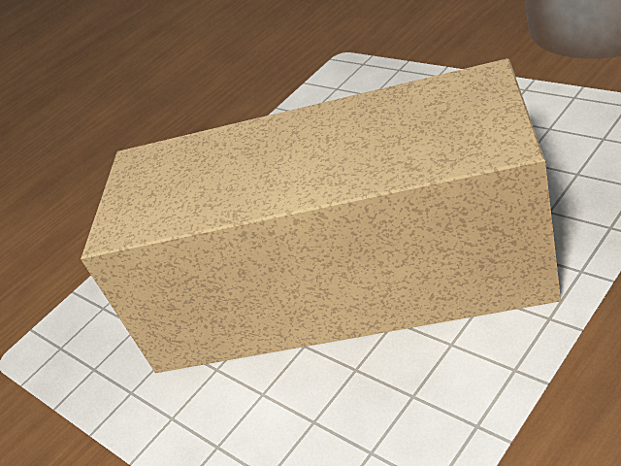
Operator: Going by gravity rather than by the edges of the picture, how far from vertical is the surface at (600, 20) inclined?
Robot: 1 deg
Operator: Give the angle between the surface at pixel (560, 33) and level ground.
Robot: 89 deg
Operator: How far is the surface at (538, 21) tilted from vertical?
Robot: 1 deg
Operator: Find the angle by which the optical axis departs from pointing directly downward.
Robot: 51 deg
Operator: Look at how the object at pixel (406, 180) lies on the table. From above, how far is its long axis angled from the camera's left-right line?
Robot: 1 deg
